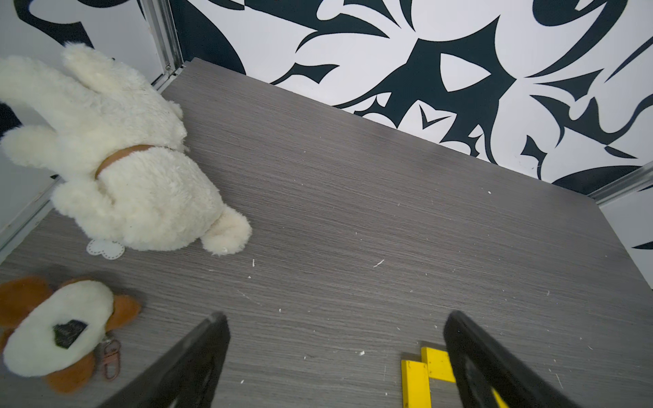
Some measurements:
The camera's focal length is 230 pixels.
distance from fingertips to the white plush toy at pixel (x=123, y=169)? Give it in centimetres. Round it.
around 26 centimetres
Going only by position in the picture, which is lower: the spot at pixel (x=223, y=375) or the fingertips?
the spot at pixel (x=223, y=375)
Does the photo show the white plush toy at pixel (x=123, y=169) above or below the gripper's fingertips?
above
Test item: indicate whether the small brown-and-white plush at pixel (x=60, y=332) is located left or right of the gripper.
left
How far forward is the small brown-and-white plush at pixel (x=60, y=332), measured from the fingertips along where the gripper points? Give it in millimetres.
around 67 millimetres
